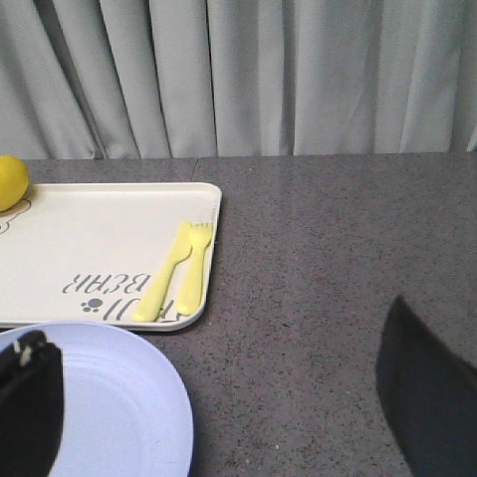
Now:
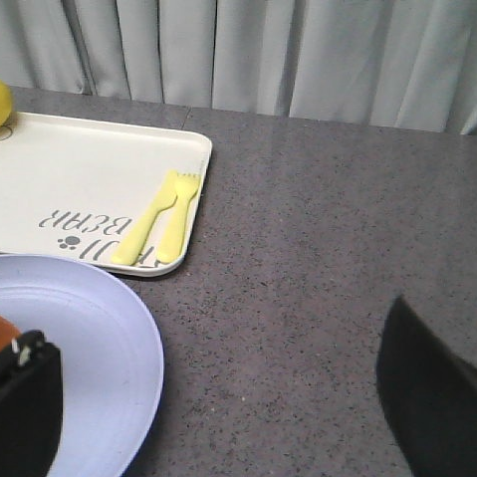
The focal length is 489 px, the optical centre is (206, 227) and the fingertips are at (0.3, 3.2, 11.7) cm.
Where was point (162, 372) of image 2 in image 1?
[192, 427]
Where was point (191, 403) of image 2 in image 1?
[225, 457]
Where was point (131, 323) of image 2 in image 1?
[157, 379]
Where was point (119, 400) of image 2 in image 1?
[153, 461]
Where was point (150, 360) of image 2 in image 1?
[179, 416]
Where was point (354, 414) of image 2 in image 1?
[391, 451]
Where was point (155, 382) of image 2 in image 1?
[186, 438]
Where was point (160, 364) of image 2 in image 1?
[189, 419]
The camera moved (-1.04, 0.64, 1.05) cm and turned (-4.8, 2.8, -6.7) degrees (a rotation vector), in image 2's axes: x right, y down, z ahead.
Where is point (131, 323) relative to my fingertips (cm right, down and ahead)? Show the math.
Match in image 1: (157, 379)
Lens distortion: small, but the shift is too small to rely on once the turn is undone
Estimated depth ≈ 35.3 cm
Right of the camera = (x − centre x) × depth ÷ focal length = (131 − 206) × 35.3 ÷ 489 = -5.4 cm
Down from the camera = (y − centre y) × depth ÷ focal length = (323 − 227) × 35.3 ÷ 489 = 6.9 cm
From the fingertips = (right, down, depth) − fingertips = (-5.4, 6.9, 35.3) − (0.3, 3.2, 11.7) = (-5.7, 3.7, 23.6) cm
Would closing now pinch that exact spot? no
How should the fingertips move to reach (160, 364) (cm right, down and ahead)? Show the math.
Match in image 1: (189, 419)
Lens distortion: small
With the camera's turn undone = (189, 419) rotated by (4.8, -2.8, 6.7) degrees = (146, 369)
Parallax in x = 146 − 160 = -14 px
Pixels from centre = 146 − 206 = -60 px
Depth = (focal length × move right − pixels from centre × move ahead) ÷ parallax = (489 × (-1.04) − (-60) × 1.05) ÷ (-14) = (-508.56 − (-63)) ÷ (-14) = -445.56 ÷ (-14) = 31.8 cm
Right of the camera = (x − centre x) × depth ÷ focal length = (160 − 206) × 31.8 ÷ 489 = -3.0 cm
Down from the camera = (y − centre y) × depth ÷ focal length = (364 − 227) × 31.8 ÷ 489 = 8.9 cm
From the fingertips = (right, down, depth) − fingertips = (-3.0, 8.9, 31.8) − (0.3, 3.2, 11.7) = (-3.3, 5.7, 20.1) cm
Would closing now pinch that exact spot? no
